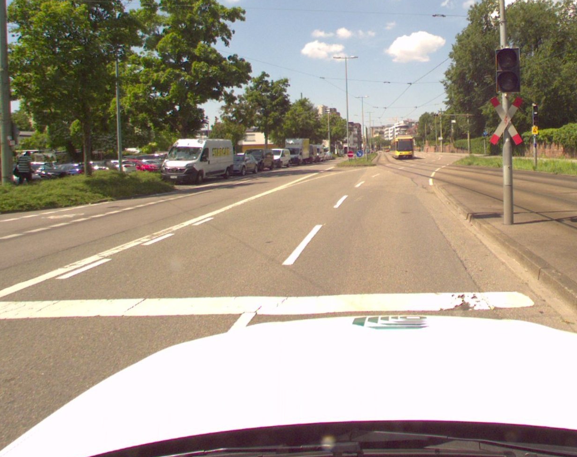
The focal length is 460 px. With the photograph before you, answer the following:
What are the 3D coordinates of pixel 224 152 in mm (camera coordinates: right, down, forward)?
(-3724, -4702, 29276)

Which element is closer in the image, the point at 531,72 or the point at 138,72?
the point at 138,72

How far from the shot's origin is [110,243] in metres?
8.83

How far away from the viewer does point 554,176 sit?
1741 centimetres

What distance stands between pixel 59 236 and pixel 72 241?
1.06 metres

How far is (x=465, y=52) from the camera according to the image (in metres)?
43.8

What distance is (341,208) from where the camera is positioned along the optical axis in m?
11.9

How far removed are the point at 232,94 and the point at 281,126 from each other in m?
15.7

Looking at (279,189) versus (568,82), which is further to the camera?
(568,82)

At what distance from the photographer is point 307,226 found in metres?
9.28

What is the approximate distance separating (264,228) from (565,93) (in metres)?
40.1

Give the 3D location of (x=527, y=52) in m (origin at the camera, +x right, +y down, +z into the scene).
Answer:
(27.60, -19.70, 46.10)

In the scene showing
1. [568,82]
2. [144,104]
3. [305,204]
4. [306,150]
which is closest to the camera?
[305,204]

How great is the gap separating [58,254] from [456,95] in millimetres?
50434

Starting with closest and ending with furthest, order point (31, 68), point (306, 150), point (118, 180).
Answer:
point (31, 68) → point (118, 180) → point (306, 150)

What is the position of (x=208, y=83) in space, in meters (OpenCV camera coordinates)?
(-5.04, -9.32, 30.19)

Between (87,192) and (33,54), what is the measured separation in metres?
5.49

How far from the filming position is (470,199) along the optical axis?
11.1 meters

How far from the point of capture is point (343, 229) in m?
8.73

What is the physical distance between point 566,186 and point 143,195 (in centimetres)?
1642

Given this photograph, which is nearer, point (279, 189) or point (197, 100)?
point (279, 189)

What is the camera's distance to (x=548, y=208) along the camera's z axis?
29.0ft

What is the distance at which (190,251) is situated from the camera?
25.1 feet
